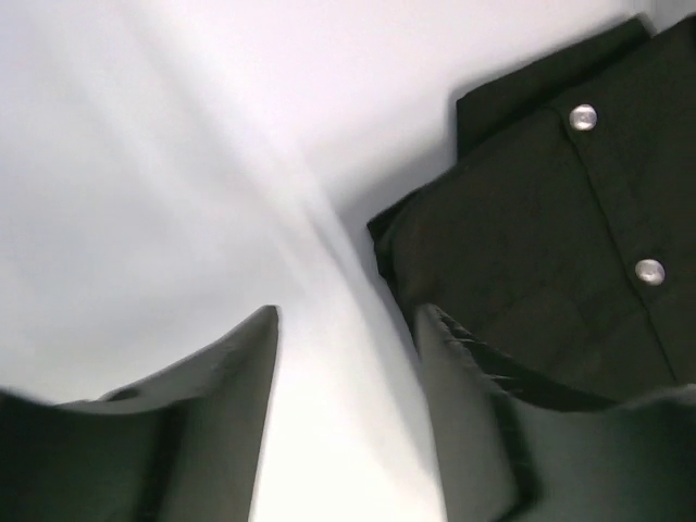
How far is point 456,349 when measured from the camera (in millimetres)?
102

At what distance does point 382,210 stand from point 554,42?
133 millimetres

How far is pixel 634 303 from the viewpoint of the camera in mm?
222

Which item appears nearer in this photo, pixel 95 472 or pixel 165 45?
pixel 95 472

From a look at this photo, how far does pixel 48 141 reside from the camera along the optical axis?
13.9cm

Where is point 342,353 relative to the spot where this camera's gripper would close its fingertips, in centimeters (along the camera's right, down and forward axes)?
(-0.2, 2.8, 4.5)

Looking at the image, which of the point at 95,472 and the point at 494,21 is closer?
the point at 95,472

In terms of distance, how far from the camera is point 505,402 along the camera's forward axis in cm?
6.7

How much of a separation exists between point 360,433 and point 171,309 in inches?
4.17

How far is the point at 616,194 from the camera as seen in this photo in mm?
218

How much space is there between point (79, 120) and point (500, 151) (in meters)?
0.174

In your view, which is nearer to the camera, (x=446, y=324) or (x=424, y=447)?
(x=446, y=324)

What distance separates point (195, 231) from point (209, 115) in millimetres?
43

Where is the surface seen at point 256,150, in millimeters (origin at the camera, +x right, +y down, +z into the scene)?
(-37, -40, 168)

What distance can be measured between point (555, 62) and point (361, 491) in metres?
0.235

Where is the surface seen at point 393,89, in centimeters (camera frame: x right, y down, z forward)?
(1.9, -7.3, 19.1)

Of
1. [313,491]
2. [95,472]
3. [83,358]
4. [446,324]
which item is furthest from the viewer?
[313,491]

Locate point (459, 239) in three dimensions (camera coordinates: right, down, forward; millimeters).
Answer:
(51, -7, 200)

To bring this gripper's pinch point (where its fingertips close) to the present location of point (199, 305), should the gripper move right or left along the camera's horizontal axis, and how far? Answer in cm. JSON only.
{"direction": "left", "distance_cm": 5.6}

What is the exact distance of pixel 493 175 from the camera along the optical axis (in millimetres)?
204

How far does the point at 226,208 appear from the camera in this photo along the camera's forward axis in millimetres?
165

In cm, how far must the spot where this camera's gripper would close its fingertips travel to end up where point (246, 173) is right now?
6.5

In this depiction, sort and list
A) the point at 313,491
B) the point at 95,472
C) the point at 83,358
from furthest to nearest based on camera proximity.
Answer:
1. the point at 313,491
2. the point at 83,358
3. the point at 95,472

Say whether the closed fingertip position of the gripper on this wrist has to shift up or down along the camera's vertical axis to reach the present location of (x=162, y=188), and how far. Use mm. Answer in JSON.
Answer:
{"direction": "up", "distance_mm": 41}

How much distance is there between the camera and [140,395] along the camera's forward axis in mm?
74

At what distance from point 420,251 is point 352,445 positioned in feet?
0.319

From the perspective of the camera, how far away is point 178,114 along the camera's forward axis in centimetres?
15.5
